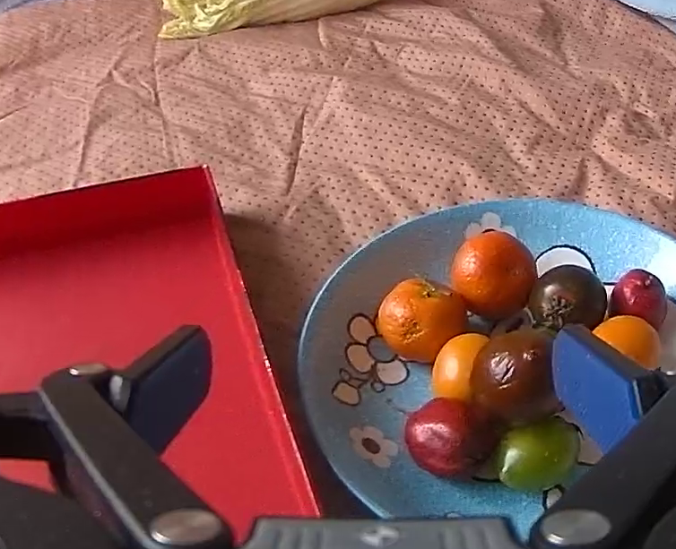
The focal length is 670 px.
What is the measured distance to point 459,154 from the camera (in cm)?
38.6

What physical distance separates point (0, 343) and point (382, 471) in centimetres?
19.4

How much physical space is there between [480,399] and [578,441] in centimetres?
4.8

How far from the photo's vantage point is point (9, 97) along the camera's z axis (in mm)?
464

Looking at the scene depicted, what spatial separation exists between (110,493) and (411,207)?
1.006 feet

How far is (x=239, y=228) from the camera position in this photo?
1.178 ft

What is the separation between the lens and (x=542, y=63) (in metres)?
0.466

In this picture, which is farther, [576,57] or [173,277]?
[576,57]

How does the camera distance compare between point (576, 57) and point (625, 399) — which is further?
point (576, 57)

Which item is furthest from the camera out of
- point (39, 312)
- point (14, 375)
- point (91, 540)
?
point (39, 312)

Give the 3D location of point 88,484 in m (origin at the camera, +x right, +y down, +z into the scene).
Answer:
(-0.031, 0.027, 0.076)

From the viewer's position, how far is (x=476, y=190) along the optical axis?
36.5cm

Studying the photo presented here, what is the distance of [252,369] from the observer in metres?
0.290

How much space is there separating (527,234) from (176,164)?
0.706ft

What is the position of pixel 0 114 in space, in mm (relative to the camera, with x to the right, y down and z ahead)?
(-258, -112, 449)

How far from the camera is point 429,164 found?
1.261ft

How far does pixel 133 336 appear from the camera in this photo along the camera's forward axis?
1.007ft
